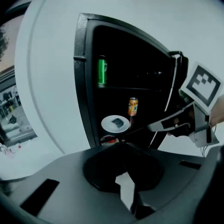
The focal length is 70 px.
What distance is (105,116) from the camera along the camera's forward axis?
442 mm

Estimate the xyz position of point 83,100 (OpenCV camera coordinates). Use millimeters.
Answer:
(-57, -22, 129)

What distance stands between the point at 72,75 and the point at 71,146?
583 mm

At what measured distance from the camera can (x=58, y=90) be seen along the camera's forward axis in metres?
0.348

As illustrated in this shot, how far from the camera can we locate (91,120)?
0.507ft

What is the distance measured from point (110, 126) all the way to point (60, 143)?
1.662ft

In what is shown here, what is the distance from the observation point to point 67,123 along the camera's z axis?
45.3cm

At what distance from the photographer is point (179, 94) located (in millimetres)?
199

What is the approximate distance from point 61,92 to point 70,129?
11.31 inches

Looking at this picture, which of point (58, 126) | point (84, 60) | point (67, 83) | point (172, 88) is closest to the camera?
point (84, 60)

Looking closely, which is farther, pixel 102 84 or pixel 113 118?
pixel 113 118

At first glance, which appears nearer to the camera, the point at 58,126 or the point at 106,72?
the point at 106,72

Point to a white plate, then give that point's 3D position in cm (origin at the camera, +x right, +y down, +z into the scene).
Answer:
[115,123], at (1.8, 5.7, 32.1)

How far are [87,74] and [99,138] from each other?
167mm

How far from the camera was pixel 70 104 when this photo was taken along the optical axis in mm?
408

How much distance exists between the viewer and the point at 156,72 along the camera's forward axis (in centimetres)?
22.7

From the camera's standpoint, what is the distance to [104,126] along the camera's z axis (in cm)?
31.7

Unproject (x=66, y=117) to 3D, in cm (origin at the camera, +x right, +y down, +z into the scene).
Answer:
(-32.7, 4.3, 43.5)
